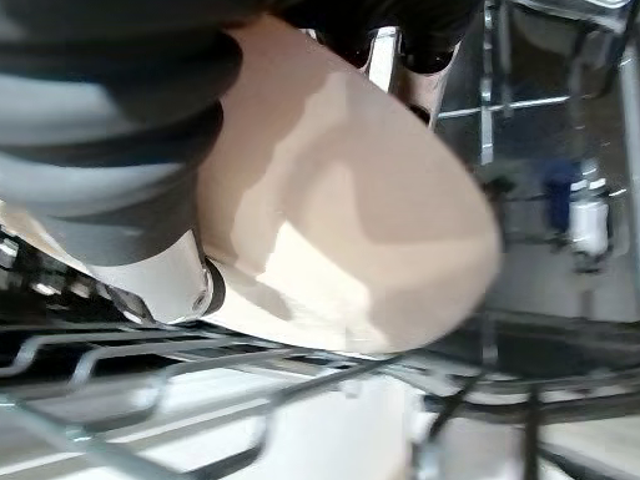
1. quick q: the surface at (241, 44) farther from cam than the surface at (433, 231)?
No
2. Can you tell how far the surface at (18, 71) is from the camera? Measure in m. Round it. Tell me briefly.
The surface at (18, 71) is at a depth of 0.04m.
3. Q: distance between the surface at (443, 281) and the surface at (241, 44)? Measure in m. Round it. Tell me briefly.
distance from the surface at (443, 281) to the surface at (241, 44) is roughly 0.07m
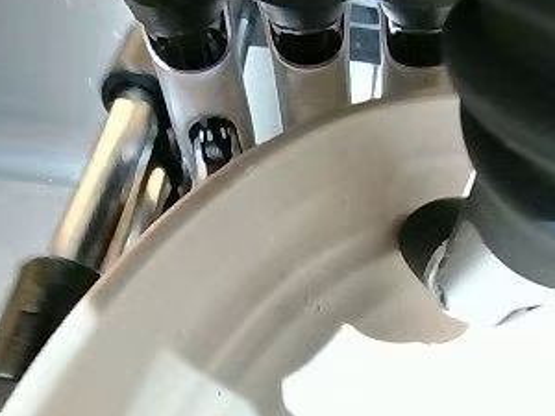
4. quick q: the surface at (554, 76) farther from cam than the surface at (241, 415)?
No
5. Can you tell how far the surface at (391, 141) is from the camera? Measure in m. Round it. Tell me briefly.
The surface at (391, 141) is at a depth of 0.12m.
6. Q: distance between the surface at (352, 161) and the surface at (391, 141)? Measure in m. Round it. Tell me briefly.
distance from the surface at (352, 161) to the surface at (391, 141) is roughly 0.01m
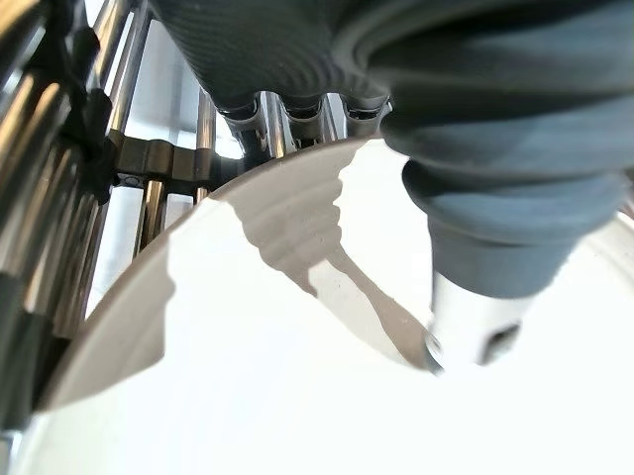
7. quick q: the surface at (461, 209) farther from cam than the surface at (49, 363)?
No
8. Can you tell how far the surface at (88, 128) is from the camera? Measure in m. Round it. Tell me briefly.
The surface at (88, 128) is at a depth of 0.13m.
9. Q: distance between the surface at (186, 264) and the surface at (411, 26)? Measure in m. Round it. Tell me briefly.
distance from the surface at (186, 264) to the surface at (411, 26) is roughly 0.11m
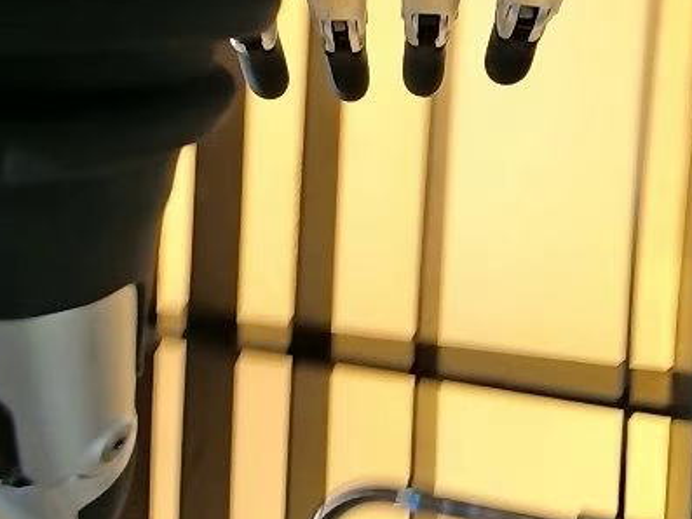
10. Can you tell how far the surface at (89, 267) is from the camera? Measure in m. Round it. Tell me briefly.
The surface at (89, 267) is at a depth of 0.06m.
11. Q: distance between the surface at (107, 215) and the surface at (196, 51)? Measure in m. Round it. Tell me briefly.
distance from the surface at (107, 215) to the surface at (196, 51) is roughly 0.02m
